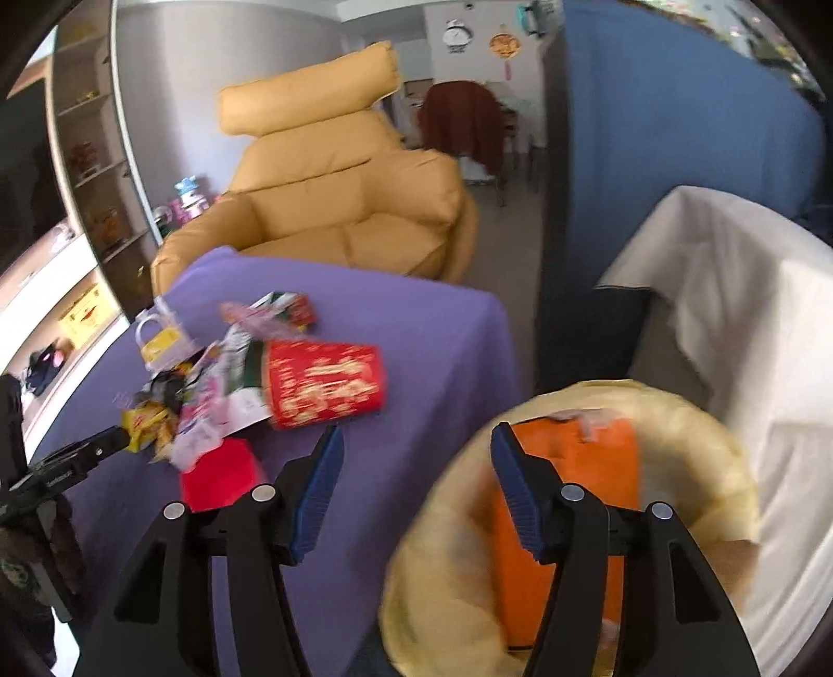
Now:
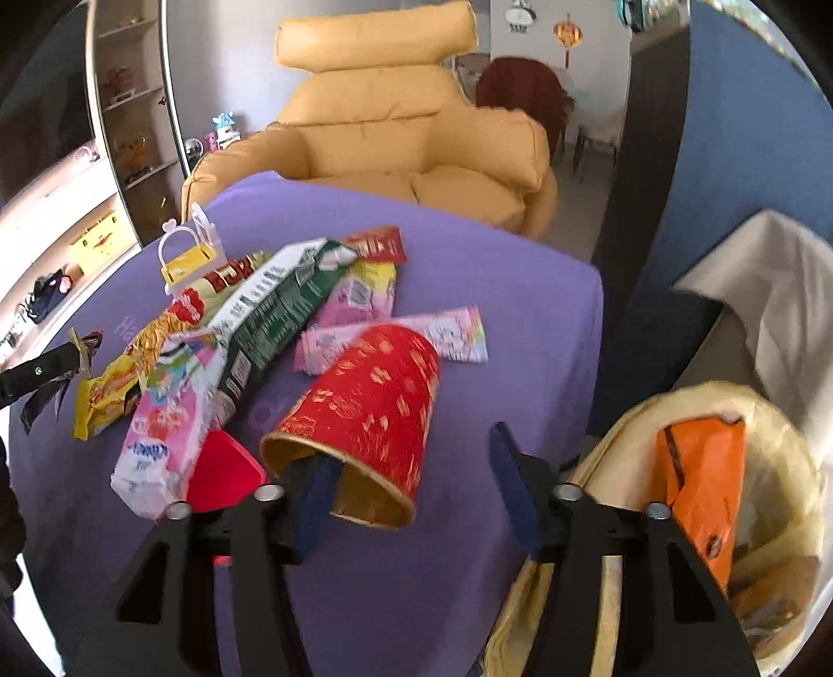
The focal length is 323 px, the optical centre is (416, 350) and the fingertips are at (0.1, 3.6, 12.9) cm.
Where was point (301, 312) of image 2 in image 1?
[242, 376]
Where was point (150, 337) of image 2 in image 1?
[137, 407]
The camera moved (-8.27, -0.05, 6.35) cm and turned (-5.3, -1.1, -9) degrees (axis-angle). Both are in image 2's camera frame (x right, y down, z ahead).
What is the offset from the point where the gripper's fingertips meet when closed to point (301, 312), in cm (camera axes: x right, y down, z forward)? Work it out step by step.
Same point in image 1: (242, 376)
Lens distortion: too large to triangulate
Depth by eye ≈ 21.0 cm
Right of the camera ≈ -7.9 cm
Down from the camera ≈ -2.6 cm
Offset = (right, down, depth) - fingertips = (-7.9, -2.6, 21.0) - (0.1, 3.6, 12.9) = (-8.0, -6.2, 8.1) cm
If I closed now, would that point be between the fingertips? no
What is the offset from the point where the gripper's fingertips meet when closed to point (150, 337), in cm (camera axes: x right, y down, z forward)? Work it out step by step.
Same point in image 1: (137, 407)
Lens distortion: too large to triangulate
Depth by eye ≈ 16.3 cm
Right of the camera ≈ -18.1 cm
Down from the camera ≈ -0.9 cm
Offset = (right, down, depth) - fingertips = (-18.1, -0.9, 16.3) - (0.1, 3.6, 12.9) = (-18.2, -4.5, 3.4) cm
If I closed now, would that point be between the fingertips? no
